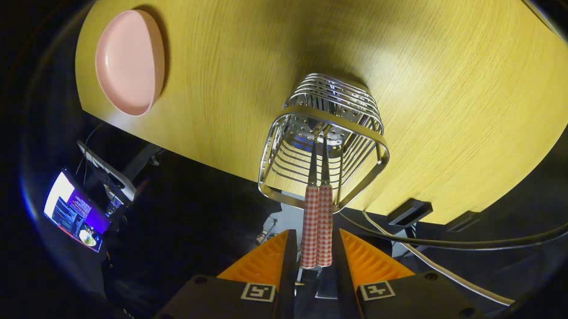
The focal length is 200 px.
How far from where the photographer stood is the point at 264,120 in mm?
244

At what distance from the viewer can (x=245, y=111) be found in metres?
0.242

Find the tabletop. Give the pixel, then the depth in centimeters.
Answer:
[468, 81], 12.1 centimeters

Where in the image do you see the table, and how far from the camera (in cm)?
[437,70], 13.0 cm

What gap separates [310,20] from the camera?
0.137 meters

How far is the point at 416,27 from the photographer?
0.352ft

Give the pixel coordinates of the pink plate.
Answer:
[129,62]

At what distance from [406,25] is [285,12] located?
4.38 inches

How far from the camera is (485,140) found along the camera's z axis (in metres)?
0.156

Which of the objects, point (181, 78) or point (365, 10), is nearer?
point (365, 10)

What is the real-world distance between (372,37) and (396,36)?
0.023 metres

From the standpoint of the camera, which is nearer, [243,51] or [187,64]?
[243,51]

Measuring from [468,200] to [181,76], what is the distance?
52.6 centimetres

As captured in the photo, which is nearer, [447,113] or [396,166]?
[447,113]

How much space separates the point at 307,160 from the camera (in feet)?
0.894

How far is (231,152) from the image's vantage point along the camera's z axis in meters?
0.311

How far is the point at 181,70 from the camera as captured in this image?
8.51 inches

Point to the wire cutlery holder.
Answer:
(323,139)

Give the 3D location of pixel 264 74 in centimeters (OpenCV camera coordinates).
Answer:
(-2.4, -10.3, 19.5)

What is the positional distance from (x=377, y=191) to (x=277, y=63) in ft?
0.834

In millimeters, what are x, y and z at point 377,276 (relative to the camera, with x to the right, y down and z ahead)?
(43, 67, 74)
